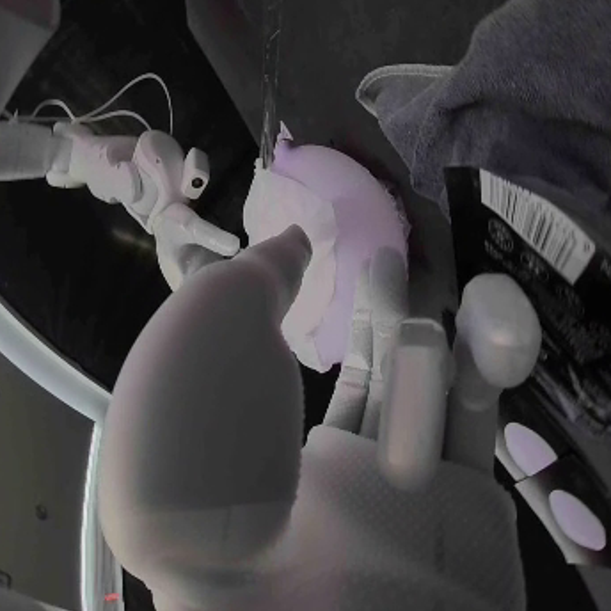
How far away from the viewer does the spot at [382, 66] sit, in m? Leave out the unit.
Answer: 0.132
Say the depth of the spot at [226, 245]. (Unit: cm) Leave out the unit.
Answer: 25.5
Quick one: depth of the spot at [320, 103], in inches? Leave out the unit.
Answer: 8.8
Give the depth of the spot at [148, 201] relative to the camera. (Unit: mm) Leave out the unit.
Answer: 292
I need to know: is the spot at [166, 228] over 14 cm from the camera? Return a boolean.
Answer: True
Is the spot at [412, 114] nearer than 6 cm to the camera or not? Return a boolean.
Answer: False
